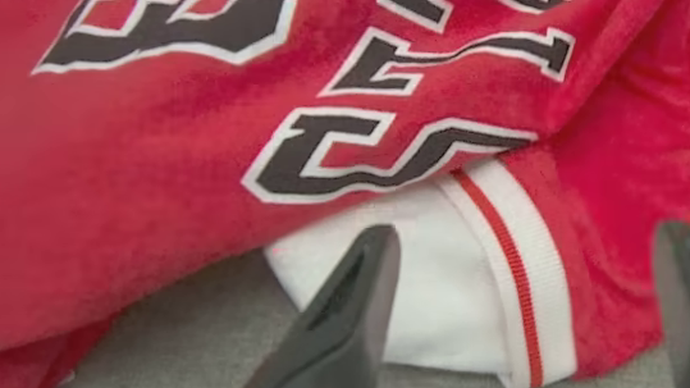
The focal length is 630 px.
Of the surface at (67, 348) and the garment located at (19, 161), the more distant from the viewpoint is the surface at (67, 348).
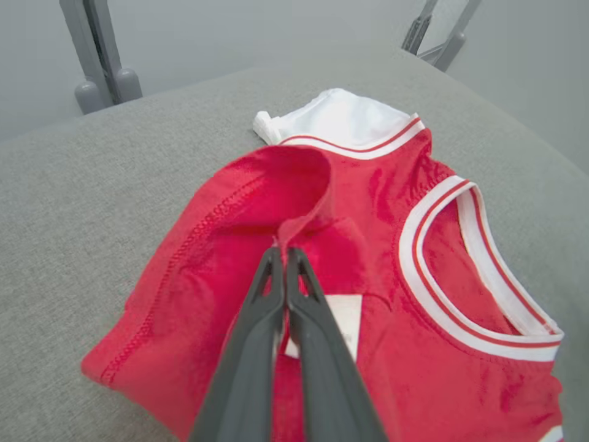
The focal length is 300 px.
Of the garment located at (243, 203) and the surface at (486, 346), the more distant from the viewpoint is the surface at (486, 346).
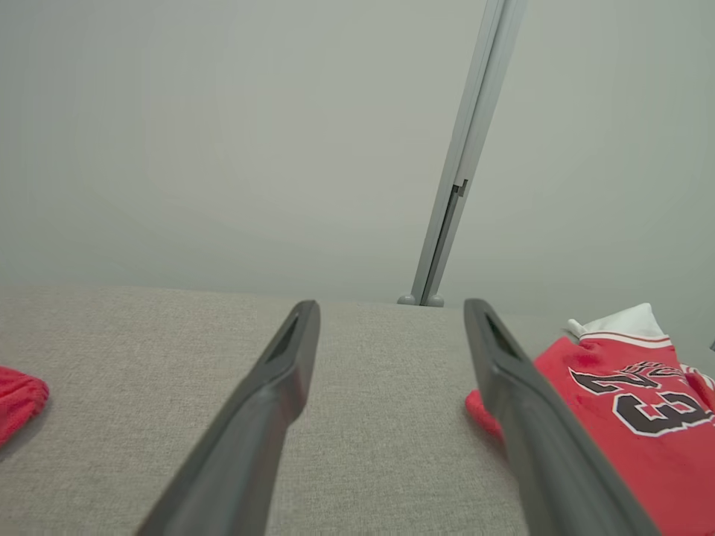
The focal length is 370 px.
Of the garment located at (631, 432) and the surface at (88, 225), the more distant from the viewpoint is the surface at (88, 225).
